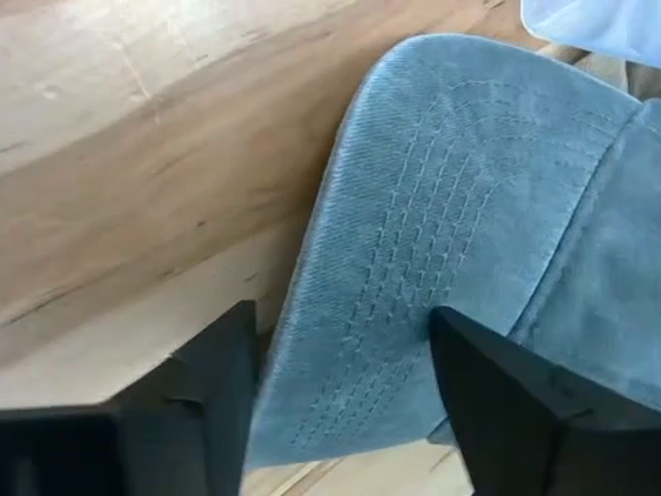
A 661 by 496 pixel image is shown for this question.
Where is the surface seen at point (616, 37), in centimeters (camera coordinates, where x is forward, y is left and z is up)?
(14.6, -9.3, 6.8)

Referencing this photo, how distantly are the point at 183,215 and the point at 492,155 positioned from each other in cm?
7.5

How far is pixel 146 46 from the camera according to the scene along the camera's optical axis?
0.08 metres

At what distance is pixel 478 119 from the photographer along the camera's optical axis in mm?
107

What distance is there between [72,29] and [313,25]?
0.05 m

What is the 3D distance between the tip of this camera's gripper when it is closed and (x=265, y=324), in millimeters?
32

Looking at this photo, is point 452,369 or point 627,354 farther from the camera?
point 627,354

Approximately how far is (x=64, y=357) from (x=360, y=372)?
0.07 m

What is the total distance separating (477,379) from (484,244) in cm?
3.9

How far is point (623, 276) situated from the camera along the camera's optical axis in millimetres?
122

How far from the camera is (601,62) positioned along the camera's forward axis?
158 mm

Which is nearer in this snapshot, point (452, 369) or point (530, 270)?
point (452, 369)

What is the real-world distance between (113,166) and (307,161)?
1.78 inches

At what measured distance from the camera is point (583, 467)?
61 millimetres

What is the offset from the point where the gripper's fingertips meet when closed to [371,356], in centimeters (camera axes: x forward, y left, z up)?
(0.0, -0.2, -0.6)

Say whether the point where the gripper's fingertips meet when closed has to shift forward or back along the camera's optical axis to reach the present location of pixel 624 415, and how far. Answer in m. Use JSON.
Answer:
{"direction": "back", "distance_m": 0.047}

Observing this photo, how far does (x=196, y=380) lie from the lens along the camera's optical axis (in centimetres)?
6.5

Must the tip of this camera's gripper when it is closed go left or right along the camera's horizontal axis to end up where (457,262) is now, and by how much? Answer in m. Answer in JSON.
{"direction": "right", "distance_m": 0.024}

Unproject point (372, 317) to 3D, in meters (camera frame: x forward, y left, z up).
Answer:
(0.105, -0.010, -0.016)

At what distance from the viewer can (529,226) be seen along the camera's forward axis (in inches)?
4.69

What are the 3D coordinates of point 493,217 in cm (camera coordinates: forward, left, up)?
(11.3, -4.1, 0.8)

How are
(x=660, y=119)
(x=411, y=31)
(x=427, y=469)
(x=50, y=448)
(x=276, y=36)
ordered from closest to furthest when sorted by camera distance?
1. (x=50, y=448)
2. (x=276, y=36)
3. (x=411, y=31)
4. (x=660, y=119)
5. (x=427, y=469)

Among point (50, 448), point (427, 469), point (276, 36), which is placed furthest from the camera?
point (427, 469)

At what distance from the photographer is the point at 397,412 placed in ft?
0.40

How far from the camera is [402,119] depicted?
9.9cm

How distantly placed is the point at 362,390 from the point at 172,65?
8.5 centimetres

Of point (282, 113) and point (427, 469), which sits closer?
point (282, 113)
